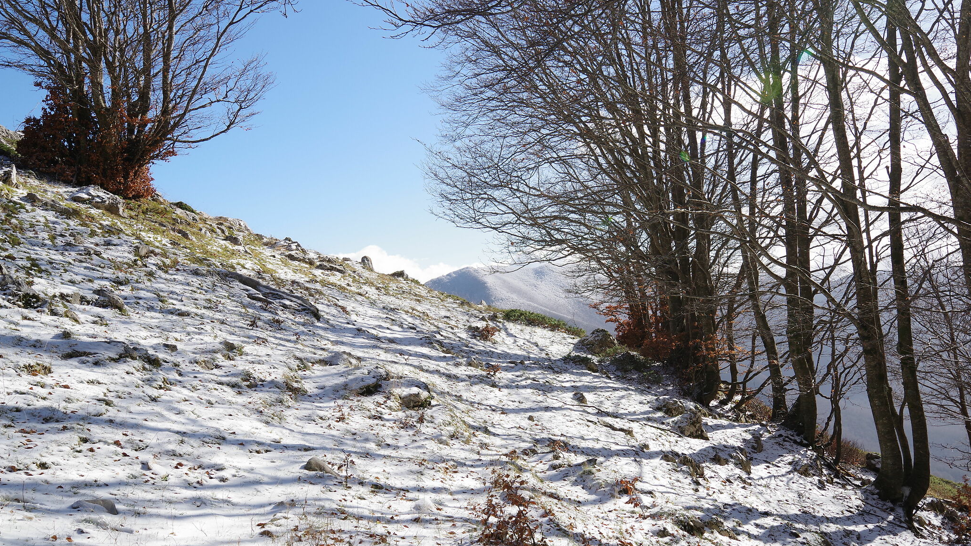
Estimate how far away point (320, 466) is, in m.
6.148
